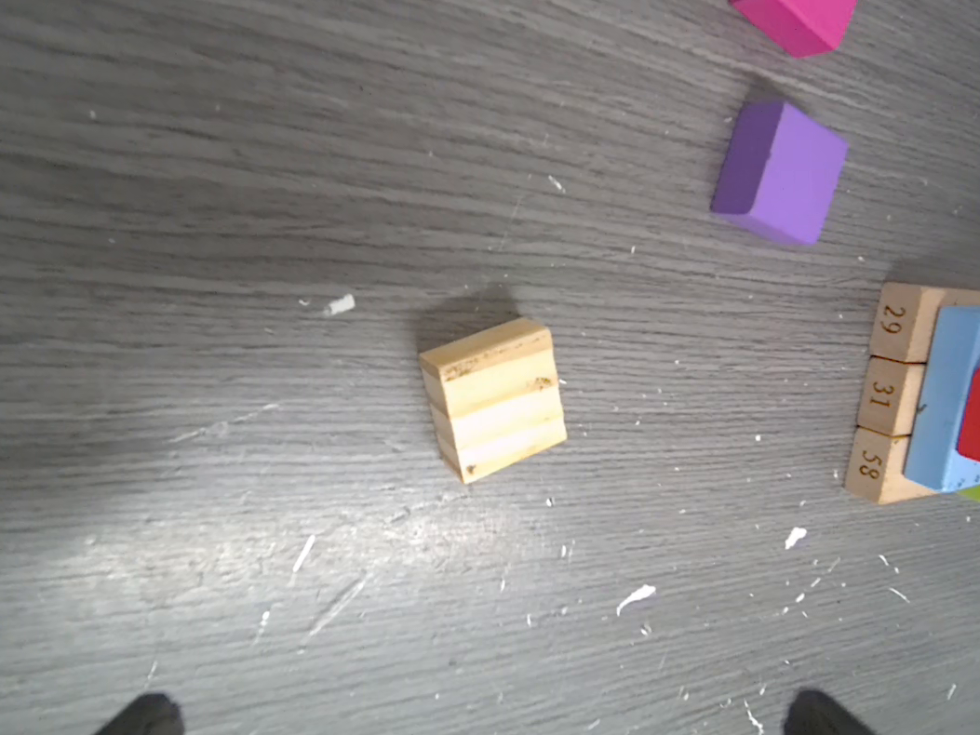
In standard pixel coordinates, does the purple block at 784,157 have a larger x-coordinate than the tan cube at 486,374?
yes
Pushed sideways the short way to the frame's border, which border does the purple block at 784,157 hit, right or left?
right
